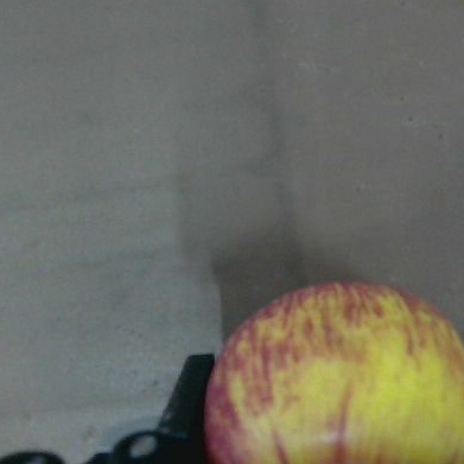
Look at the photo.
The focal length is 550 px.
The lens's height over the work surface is 0.148 metres.
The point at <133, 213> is 0.000 metres above the work surface.
